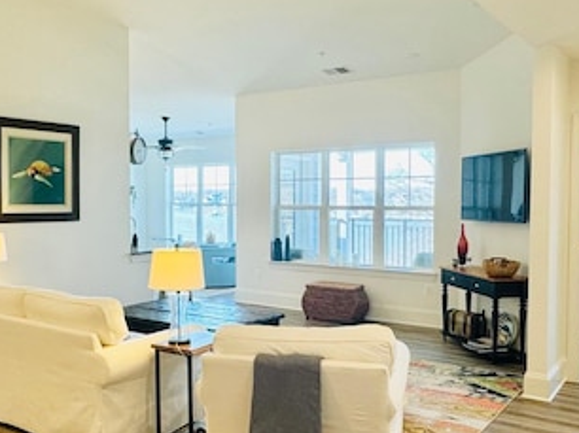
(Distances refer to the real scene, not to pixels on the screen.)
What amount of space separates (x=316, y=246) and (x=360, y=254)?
2.10 feet

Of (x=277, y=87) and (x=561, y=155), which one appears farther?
(x=277, y=87)

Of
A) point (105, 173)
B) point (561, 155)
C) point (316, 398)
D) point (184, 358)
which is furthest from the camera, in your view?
point (105, 173)

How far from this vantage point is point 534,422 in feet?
13.6

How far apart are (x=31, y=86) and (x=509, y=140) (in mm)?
4506

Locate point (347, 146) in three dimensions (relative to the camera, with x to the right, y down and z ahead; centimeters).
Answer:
(70, -88, 776)

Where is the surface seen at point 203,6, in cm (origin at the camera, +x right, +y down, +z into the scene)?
(-85, -204, 590)

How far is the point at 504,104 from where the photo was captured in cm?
614

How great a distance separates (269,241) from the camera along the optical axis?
27.7 feet

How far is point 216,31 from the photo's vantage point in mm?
6442

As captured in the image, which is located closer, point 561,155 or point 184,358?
point 184,358

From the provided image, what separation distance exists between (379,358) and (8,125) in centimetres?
393

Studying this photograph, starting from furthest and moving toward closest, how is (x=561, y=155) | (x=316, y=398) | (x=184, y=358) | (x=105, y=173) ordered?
(x=105, y=173) > (x=561, y=155) > (x=184, y=358) > (x=316, y=398)

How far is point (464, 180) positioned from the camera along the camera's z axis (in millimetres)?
6753

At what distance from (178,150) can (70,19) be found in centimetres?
699

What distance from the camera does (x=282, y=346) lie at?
295 centimetres

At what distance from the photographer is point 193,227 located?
41.9 ft

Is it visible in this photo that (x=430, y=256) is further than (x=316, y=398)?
Yes

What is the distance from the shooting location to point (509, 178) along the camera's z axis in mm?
5837

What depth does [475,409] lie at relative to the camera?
4.36 metres

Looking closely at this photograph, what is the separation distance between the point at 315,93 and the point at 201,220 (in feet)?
17.8

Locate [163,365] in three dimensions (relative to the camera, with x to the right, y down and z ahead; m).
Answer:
(-0.76, 0.90, 3.59)

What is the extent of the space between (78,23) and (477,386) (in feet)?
15.9
